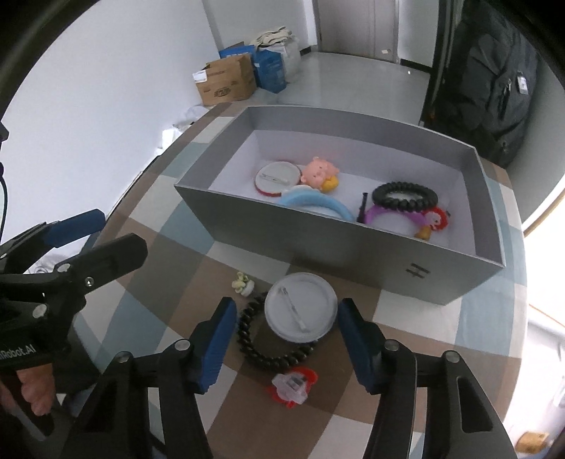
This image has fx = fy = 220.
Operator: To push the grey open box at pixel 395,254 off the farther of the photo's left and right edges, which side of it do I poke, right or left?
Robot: right
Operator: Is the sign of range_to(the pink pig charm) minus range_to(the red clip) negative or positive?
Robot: positive
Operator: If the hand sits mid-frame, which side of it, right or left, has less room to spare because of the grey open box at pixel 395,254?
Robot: right
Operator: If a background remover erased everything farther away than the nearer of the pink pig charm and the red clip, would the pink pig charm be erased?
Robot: yes
